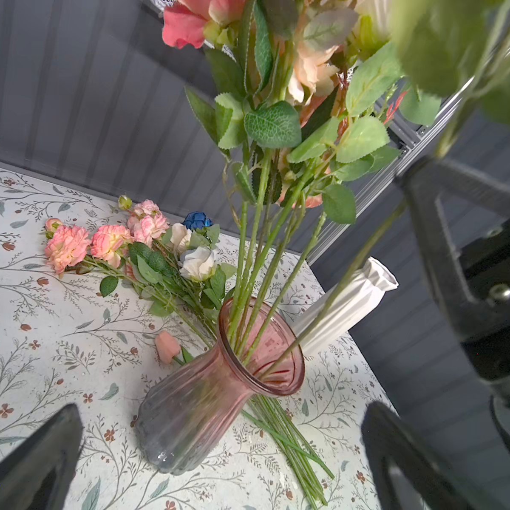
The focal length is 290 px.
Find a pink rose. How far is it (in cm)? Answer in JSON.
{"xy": [67, 247], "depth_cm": 41.7}
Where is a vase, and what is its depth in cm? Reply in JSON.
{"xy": [194, 402], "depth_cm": 28.9}
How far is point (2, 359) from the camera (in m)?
0.334
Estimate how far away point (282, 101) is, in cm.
19.3
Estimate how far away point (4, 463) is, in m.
0.068
